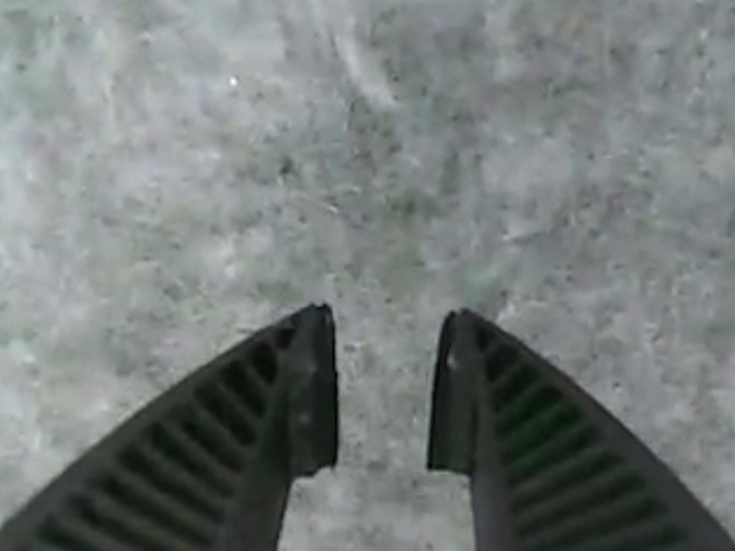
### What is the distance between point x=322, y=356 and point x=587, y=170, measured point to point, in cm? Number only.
4.6

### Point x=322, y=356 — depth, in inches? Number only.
4.8

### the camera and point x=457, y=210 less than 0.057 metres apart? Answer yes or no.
No

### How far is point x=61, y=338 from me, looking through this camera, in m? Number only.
0.146

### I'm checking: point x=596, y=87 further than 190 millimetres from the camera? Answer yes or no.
No

